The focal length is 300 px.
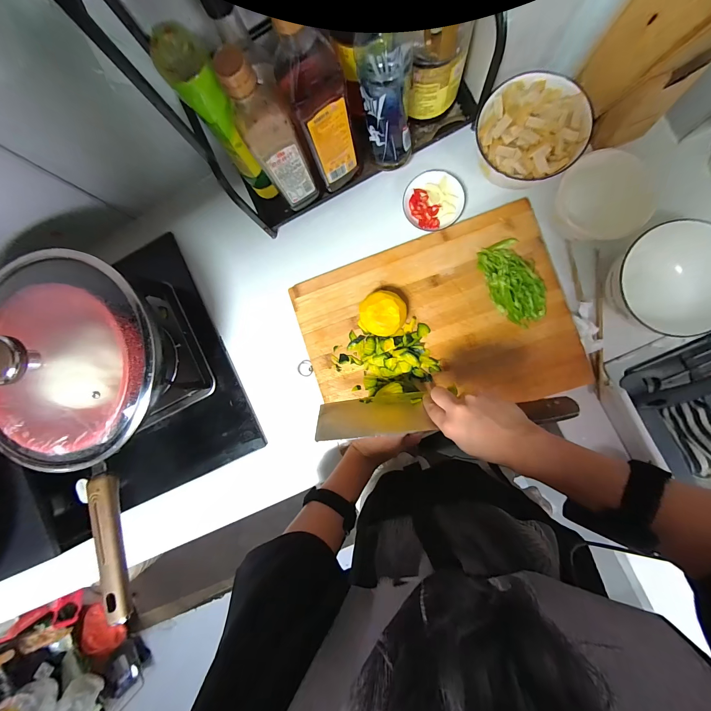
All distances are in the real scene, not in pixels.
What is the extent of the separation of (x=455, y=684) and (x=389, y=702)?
0.042 metres

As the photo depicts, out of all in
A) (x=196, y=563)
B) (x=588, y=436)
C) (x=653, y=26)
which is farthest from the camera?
(x=196, y=563)

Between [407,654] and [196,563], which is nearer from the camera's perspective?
[407,654]

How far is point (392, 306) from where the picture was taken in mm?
452

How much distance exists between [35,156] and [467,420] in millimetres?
679

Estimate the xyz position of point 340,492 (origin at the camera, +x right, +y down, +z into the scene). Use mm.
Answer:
(-20, 188, 411)

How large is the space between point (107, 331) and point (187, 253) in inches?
8.63

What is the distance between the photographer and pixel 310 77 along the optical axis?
1.087ft

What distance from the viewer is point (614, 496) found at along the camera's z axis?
0.256 meters

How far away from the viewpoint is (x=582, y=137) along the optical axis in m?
0.410

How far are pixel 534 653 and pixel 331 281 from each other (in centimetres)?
48.0

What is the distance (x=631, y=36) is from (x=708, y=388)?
481mm

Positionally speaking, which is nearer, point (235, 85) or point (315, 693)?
point (315, 693)

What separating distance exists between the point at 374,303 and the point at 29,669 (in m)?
1.757

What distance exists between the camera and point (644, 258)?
0.444 meters

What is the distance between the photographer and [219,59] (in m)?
0.279

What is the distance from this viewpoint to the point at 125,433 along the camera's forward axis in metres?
0.410

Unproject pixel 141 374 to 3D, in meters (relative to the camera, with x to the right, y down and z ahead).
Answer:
(-0.291, 0.026, 0.407)

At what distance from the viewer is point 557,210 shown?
1.533 ft

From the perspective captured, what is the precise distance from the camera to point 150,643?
134.8cm

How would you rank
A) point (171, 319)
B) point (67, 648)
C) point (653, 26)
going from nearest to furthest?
point (653, 26) → point (171, 319) → point (67, 648)

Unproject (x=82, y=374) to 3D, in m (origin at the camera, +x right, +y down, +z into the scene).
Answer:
(-0.382, 0.026, 0.418)

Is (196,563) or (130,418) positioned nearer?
(130,418)
